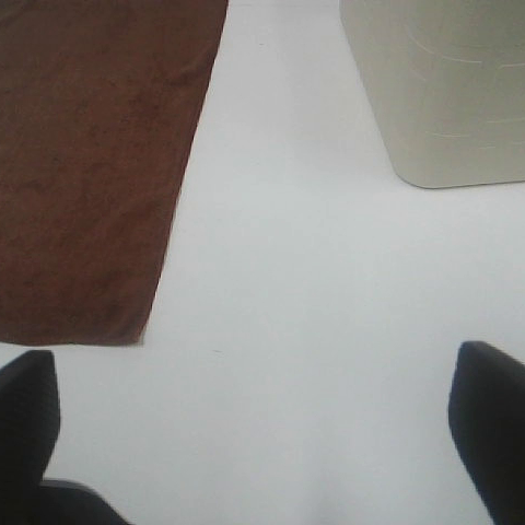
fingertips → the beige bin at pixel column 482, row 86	0.334 m
